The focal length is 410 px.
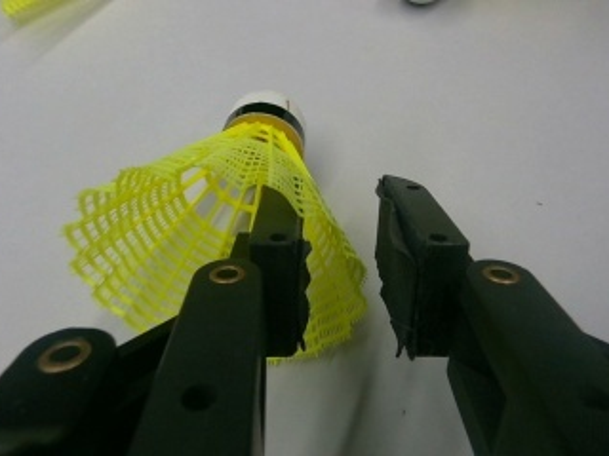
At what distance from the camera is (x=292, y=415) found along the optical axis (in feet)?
0.346

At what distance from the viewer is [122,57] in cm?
18.9

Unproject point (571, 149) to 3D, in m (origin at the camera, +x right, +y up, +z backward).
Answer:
(0.091, 0.027, -0.137)

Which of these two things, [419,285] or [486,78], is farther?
[486,78]

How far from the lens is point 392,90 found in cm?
16.0

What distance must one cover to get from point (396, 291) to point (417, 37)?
0.132m

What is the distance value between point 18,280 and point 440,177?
14.2 cm

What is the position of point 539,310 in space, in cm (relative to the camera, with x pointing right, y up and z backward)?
(3.7, -1.3, -6.3)

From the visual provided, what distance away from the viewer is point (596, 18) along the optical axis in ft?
0.554

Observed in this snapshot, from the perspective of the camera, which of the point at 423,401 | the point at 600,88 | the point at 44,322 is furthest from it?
the point at 600,88

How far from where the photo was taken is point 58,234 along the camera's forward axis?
0.468 feet

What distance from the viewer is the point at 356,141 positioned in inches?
5.85

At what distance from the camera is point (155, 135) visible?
162 millimetres

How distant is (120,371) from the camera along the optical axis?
2.49 inches

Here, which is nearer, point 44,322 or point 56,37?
point 44,322

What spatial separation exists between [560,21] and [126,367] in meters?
0.203

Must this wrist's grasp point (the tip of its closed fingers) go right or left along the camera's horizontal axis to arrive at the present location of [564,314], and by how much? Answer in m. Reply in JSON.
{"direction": "right", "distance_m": 0.027}

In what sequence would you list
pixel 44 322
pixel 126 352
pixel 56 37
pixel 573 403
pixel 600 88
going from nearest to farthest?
pixel 573 403, pixel 126 352, pixel 44 322, pixel 600 88, pixel 56 37

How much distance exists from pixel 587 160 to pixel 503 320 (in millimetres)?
103

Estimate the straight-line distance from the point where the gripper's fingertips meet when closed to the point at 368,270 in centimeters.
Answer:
1.4

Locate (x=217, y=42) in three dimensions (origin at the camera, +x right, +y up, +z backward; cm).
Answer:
(-3.9, 8.4, -18.7)

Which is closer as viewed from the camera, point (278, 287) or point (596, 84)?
point (278, 287)

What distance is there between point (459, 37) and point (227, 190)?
0.392 feet

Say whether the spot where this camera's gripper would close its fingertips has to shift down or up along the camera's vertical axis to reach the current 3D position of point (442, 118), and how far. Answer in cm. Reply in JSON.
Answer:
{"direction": "up", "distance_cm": 4.2}

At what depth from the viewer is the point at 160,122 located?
0.165 metres

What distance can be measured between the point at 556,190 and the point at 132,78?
17.2 centimetres

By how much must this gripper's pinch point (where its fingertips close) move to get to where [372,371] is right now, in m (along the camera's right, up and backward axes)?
(0.005, -0.036, 0.003)
